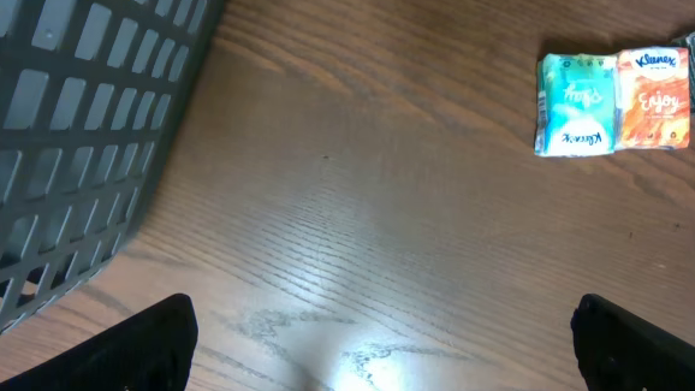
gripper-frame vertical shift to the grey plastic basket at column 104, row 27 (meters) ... up 0.06
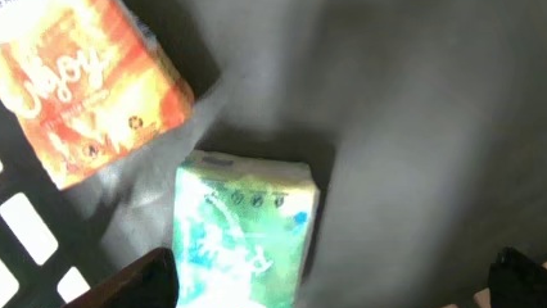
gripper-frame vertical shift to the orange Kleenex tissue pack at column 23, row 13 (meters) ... up 0.05
